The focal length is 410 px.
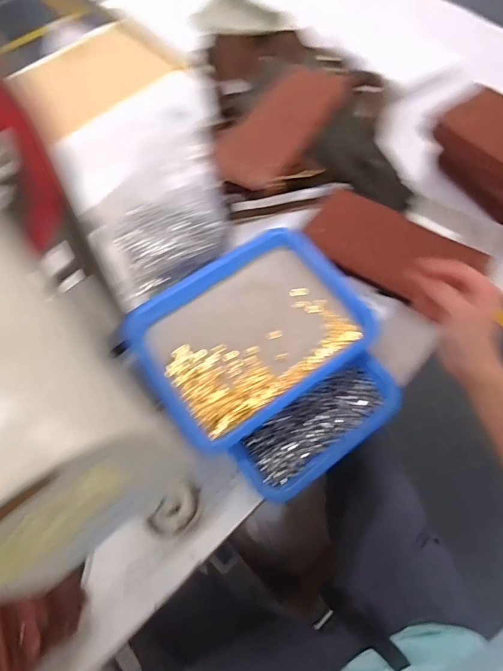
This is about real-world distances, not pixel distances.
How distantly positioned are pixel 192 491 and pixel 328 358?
23.4 cm

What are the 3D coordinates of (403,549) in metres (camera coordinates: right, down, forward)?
(0.218, 0.307, 0.591)

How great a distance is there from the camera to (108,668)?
1.546 feet

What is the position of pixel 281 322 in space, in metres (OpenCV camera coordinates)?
(0.041, -0.018, 0.561)

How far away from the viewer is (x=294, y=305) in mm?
563

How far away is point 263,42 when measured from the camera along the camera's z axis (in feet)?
2.60

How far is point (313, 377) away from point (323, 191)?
299 millimetres

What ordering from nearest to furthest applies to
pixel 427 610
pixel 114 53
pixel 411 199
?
pixel 427 610, pixel 411 199, pixel 114 53

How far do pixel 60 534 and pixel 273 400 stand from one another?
32.6 cm

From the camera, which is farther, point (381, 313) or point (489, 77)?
point (489, 77)

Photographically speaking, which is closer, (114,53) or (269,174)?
(269,174)

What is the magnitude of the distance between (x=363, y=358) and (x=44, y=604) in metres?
0.45

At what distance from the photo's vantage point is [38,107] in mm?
823

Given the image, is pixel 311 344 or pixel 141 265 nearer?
pixel 311 344

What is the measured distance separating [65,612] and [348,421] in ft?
1.25

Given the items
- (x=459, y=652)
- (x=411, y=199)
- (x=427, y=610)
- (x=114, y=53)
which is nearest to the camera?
(x=459, y=652)

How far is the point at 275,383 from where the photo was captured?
529 millimetres

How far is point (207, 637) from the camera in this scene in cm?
60.0

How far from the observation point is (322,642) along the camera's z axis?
60.7cm

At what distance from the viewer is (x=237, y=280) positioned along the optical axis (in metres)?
0.59

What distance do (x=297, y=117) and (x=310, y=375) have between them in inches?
16.21

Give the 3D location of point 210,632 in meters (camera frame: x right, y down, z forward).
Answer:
(-0.060, 0.438, 0.609)

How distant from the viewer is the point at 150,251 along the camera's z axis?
60.1cm
